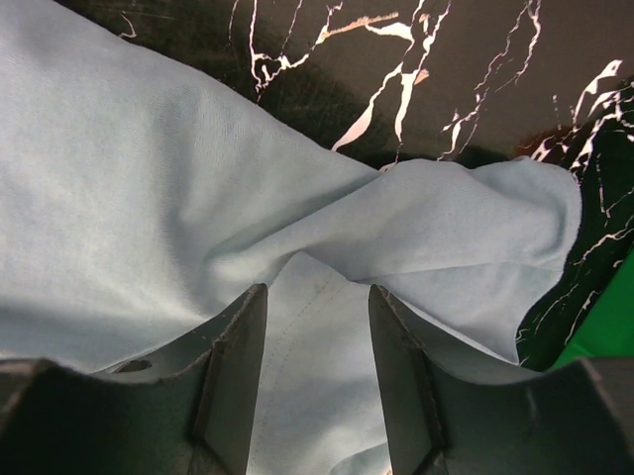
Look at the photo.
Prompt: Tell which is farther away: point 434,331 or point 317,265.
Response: point 317,265

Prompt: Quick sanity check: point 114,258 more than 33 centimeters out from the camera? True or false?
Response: false

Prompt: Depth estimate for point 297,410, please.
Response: approximately 17.1 centimeters

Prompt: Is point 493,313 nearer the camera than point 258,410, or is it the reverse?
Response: point 258,410

